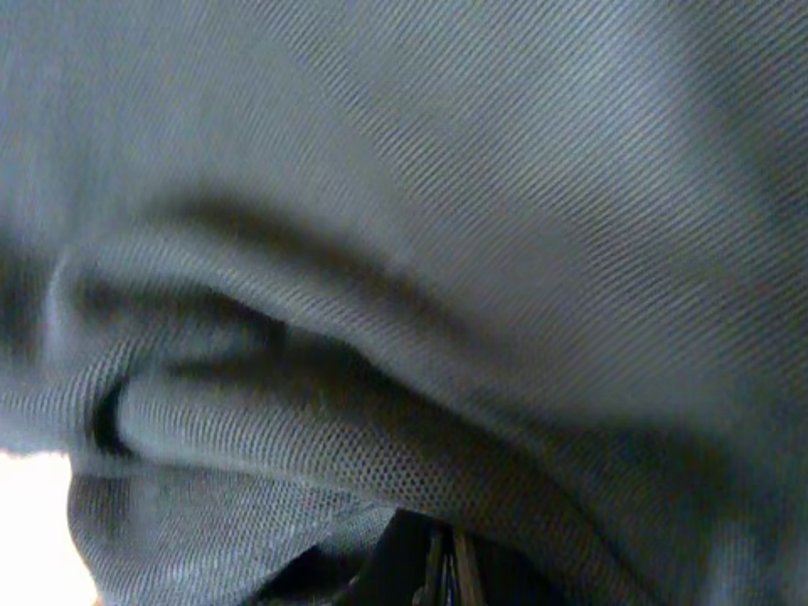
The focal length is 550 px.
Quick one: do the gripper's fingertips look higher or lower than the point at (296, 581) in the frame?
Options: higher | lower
higher
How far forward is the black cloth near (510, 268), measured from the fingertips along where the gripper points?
0.7 inches
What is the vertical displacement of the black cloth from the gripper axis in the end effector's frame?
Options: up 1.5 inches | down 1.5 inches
up 1.5 inches
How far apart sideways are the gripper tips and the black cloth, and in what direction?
right 0.4 inches
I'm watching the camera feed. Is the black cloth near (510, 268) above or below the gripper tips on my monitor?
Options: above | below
above
